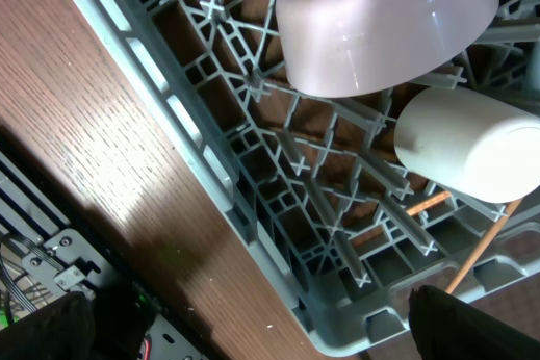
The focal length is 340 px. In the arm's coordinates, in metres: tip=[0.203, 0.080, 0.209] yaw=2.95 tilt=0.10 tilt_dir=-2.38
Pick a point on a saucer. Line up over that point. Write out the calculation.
Saucer: pixel (380, 42)
Spot straight below the gripper: (231, 139)
Error right in the image ≈ 0.067 m
Error up in the image ≈ 0.073 m
Image right, in the arm's axes = (cos(yaw), sin(yaw)) = (cos(2.95), sin(2.95)) = (-0.982, 0.190)
Image up, in the arm's axes = (-sin(yaw), cos(yaw)) = (-0.190, -0.982)
Move = error right × image right + error up × image up = 0.067 × (-0.982, 0.190) + 0.073 × (-0.190, -0.982) = (-0.080, -0.059) m
New position = tip + move = (0.203, 0.080) + (-0.080, -0.059) = (0.123, 0.021) m
Length of the move = √((-0.080)² + (-0.059)²) = 0.099 m
Lined up already (within 0.02 m)? 0.099 ≥ 0.02, so no
